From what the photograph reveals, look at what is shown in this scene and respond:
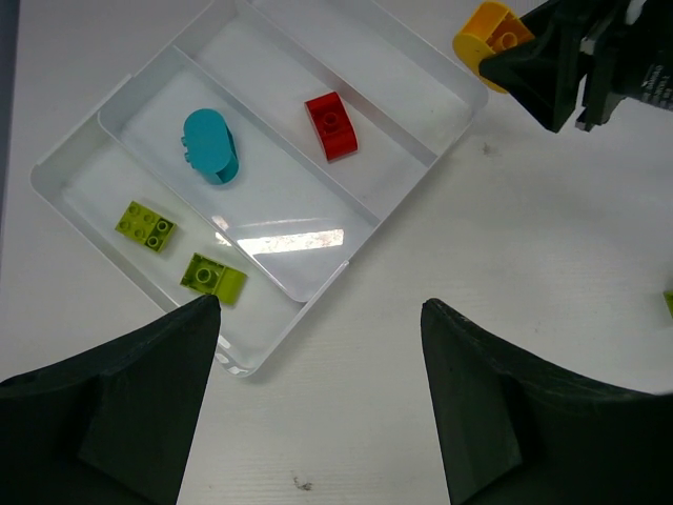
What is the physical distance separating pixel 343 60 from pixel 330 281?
23.1 centimetres

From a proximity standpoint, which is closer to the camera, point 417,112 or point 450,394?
point 450,394

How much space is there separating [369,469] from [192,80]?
408 mm

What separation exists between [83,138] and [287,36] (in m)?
0.220

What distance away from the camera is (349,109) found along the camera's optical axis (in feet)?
1.338

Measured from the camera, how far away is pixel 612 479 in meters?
0.052

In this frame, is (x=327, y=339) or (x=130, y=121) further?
(x=130, y=121)

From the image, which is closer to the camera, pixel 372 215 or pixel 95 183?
pixel 372 215

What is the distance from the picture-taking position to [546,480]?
2.56 inches

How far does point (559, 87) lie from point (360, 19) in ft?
0.835

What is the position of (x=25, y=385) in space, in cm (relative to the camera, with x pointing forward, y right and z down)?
(6.9, -5.2, 2.2)

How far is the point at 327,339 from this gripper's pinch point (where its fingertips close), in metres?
0.233

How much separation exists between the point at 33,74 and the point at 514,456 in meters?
0.537

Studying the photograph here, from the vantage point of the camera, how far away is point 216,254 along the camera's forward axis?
1.265 feet

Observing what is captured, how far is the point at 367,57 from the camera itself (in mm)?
416

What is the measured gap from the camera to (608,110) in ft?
0.805

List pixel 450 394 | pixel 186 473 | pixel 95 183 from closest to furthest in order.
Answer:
pixel 450 394, pixel 186 473, pixel 95 183

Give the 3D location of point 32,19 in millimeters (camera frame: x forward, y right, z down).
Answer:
(431, -317, -253)

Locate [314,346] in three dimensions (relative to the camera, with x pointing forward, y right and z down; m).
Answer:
(0.375, -0.016, 0.080)

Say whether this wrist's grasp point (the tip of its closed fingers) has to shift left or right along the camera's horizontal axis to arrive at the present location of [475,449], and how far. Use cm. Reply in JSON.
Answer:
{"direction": "right", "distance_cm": 3.8}

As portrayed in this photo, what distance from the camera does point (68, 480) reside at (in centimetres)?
6.9

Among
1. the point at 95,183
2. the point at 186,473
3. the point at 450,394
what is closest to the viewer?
the point at 450,394

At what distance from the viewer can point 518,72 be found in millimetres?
279

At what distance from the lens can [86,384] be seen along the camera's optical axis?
71mm

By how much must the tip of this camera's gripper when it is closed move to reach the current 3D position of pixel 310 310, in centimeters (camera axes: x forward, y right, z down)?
(23.0, -1.4, 3.1)

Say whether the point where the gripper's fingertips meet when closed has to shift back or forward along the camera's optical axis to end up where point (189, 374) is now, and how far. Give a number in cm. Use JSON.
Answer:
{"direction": "back", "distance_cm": 3.0}

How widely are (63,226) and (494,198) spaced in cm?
41.7
